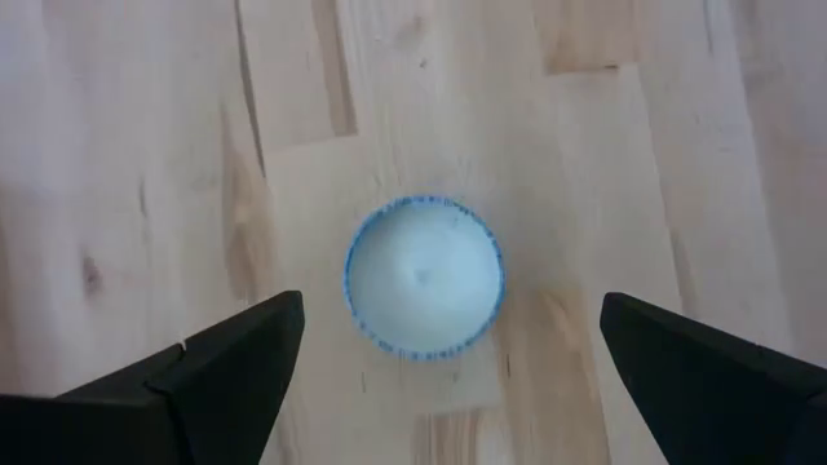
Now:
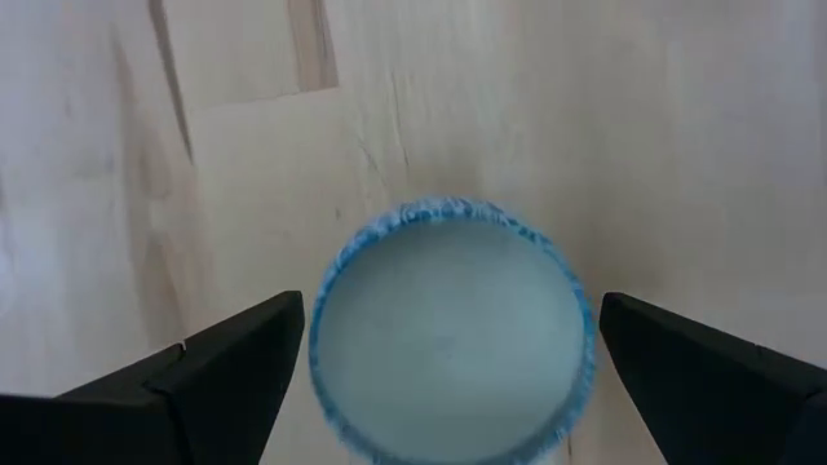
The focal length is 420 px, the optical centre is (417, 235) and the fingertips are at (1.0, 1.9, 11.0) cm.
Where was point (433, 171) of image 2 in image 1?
[415, 184]
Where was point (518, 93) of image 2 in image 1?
[468, 137]
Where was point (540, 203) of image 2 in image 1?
[484, 204]
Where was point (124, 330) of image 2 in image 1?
[216, 290]
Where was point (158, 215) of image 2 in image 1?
[242, 214]
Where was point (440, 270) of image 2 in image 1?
[418, 232]
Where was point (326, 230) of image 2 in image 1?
[347, 222]
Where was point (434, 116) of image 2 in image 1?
[417, 152]
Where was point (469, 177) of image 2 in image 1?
[438, 187]
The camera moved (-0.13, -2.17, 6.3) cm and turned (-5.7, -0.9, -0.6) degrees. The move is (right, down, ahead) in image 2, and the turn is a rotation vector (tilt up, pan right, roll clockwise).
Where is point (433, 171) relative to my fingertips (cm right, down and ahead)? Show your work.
Match in image 1: (415, 184)
Lens distortion: small
Corrected for the turn = (415, 184) rotated by (5.7, 0.9, 0.6) degrees = (422, 141)
Shift in y = 141 - 171 = -30 px
Pixels from centre = 141 - 235 = -94 px
Depth = (focal length · move down - pixels from centre · move ahead) / shift = (420 · (-2.17) - (-94) · 6.3) / (-30) = (-911.4 - (-592.2)) / (-30) = -319.2 / (-30) = 10.6 cm
Right of the camera = (x - centre x) · depth / focal length = (433 - 417) · 10.6 / 420 = 0.4 cm
Down from the camera = (y - centre y) · depth / focal length = (171 - 235) · 10.6 / 420 = -1.6 cm
Offset = (right, down, depth) - fingertips = (0.4, -1.6, 10.6) - (1.0, 1.9, 11.0) = (-0.6, -3.5, -0.4) cm
Between the fingers? no
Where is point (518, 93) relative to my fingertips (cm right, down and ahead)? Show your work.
Match in image 1: (468, 137)
Lens distortion: small
Corrected for the turn = (468, 137) rotated by (5.7, 0.9, 0.6) degrees = (478, 92)
Shift in x = 478 - 518 = -40 px
Pixels from centre = 478 - 417 = 61 px
Depth = (focal length · move right - pixels from centre · move ahead) / shift = (420 · (-0.13) - 61 · 6.3) / (-40) = (-54.6 - 384.3) / (-40) = -438.9 / (-40) = 11.0 cm
Right of the camera = (x - centre x) · depth / focal length = (518 - 417) · 11.0 / 420 = 2.6 cm
Down from the camera = (y - centre y) · depth / focal length = (93 - 235) · 11.0 / 420 = -3.7 cm
Offset = (right, down, depth) - fingertips = (2.6, -3.7, 11.0) - (1.0, 1.9, 11.0) = (1.6, -5.6, 0.0) cm
Between the fingers? no
